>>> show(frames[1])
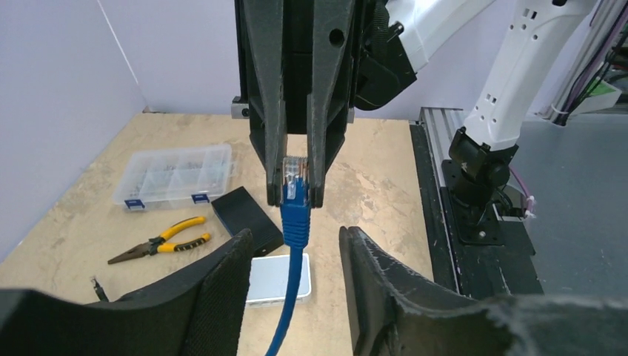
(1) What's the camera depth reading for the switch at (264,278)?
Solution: 46.3 cm
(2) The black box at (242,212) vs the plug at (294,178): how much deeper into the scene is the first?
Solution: 40.7 cm
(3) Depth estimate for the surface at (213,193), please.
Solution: 56.3 cm
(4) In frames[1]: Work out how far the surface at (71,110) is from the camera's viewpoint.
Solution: 63.6 cm
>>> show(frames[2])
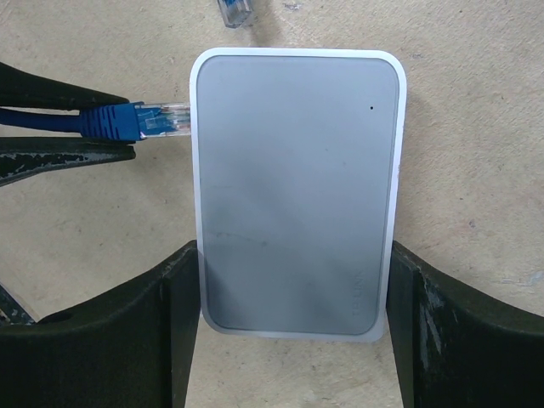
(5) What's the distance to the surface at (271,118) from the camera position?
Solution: 12.1 cm
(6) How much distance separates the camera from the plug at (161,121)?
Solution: 13.2 cm
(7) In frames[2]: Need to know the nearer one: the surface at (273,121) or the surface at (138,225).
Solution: the surface at (273,121)
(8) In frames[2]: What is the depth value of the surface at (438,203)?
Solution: 15.0 cm
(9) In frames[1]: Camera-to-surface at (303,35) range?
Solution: 16.0 cm
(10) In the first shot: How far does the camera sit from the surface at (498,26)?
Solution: 63.1 cm
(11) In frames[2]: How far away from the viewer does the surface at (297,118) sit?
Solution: 12.0 cm
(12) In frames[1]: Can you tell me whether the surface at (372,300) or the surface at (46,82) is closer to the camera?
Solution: the surface at (372,300)
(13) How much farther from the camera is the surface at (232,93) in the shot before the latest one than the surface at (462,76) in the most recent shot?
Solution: 67.0 cm
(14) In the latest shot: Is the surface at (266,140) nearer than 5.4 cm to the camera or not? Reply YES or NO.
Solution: NO
